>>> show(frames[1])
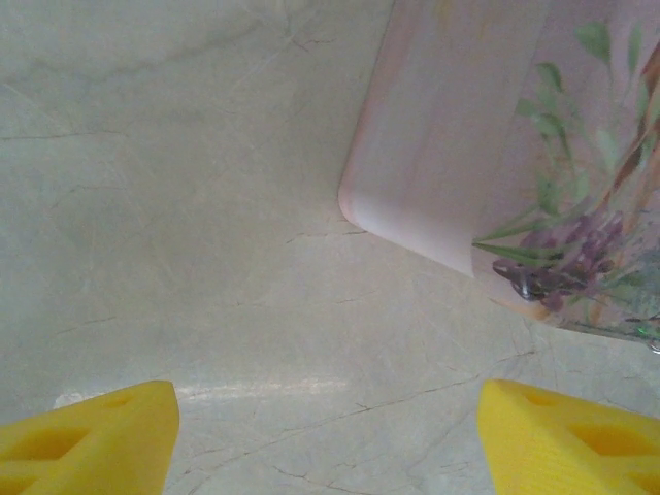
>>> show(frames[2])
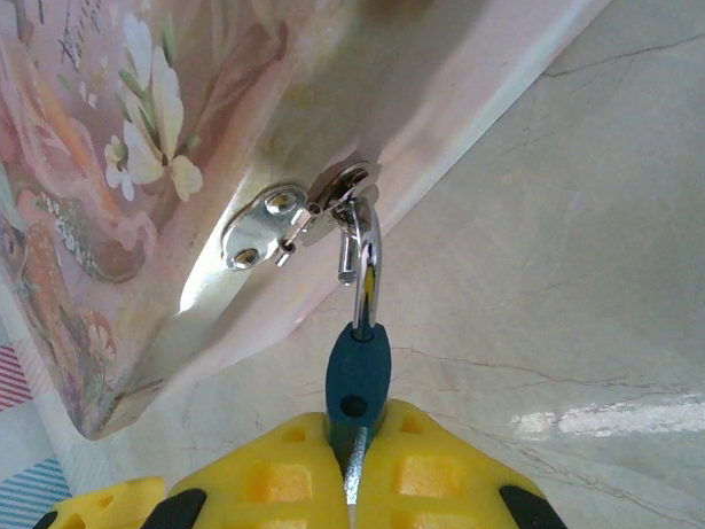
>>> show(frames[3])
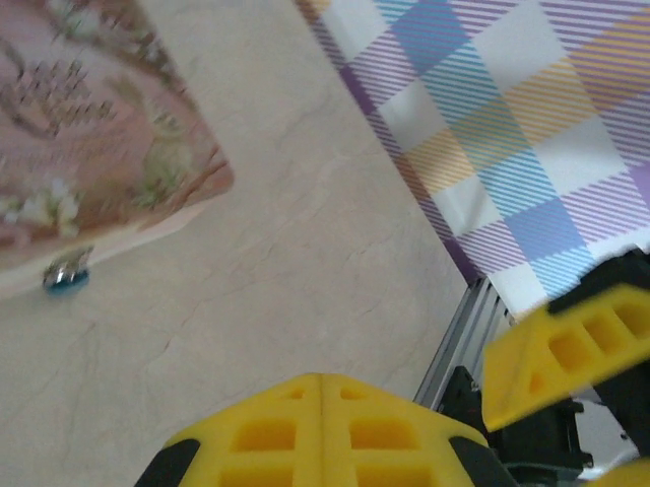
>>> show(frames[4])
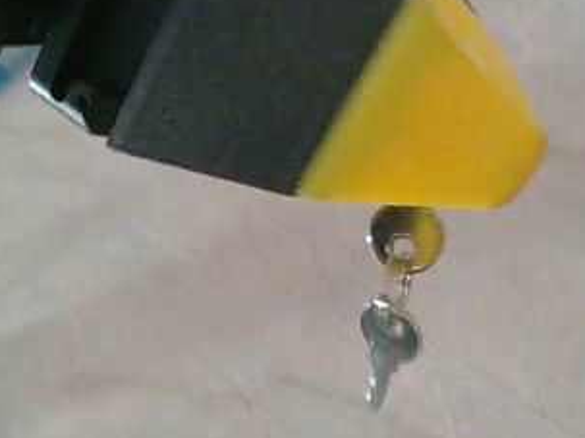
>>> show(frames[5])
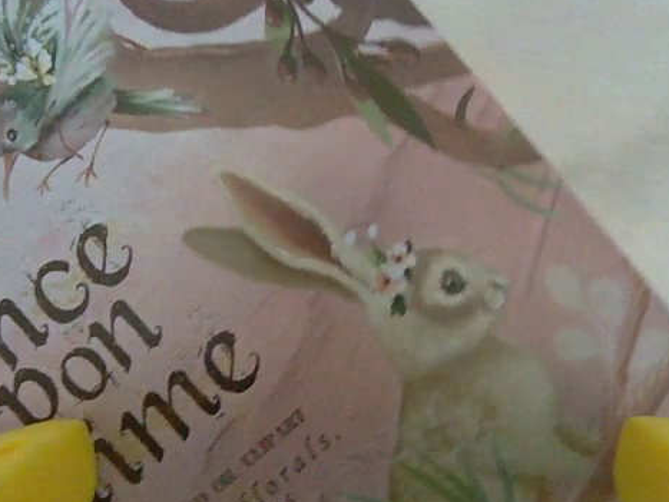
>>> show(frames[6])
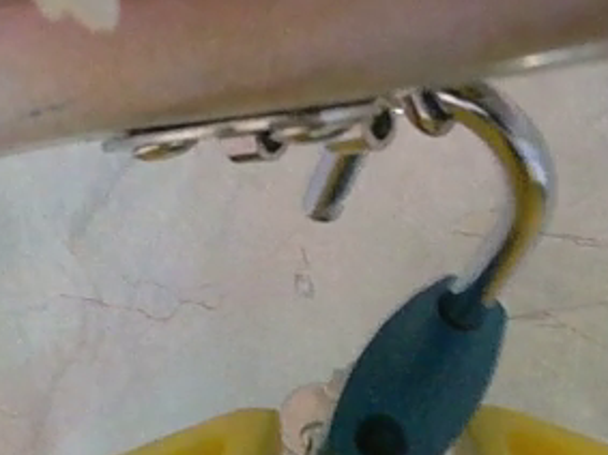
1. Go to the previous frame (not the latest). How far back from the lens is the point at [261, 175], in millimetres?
Roughly 103 mm.
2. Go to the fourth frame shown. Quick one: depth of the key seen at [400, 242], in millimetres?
About 137 mm.
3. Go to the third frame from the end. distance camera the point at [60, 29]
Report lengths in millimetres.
131 mm from the camera.
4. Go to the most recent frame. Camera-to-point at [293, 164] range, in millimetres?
168 mm or so.
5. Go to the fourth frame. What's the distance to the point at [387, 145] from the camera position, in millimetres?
Looks like 113 mm.
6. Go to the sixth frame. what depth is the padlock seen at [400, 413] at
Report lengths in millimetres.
About 76 mm from the camera.
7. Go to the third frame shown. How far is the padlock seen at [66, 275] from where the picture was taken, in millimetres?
Roughly 229 mm.
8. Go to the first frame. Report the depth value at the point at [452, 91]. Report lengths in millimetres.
The camera is 96 mm from the point at [452, 91].
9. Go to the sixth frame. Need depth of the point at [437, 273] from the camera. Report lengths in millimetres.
Roughly 154 mm.
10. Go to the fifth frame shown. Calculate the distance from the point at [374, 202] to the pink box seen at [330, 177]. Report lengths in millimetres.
10 mm
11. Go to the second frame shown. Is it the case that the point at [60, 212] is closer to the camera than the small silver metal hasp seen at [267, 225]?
No
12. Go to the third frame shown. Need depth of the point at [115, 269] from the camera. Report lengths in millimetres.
Estimated at 298 mm.
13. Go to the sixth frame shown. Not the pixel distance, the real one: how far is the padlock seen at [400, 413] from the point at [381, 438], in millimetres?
Straight line: 4 mm.
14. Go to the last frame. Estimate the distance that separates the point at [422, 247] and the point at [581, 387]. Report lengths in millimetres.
About 36 mm, straight-line.
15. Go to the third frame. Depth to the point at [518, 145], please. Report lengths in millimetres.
Roughly 587 mm from the viewpoint.
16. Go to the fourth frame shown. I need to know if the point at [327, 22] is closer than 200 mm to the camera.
Yes
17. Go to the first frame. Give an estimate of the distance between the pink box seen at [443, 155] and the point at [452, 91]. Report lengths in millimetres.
About 16 mm.
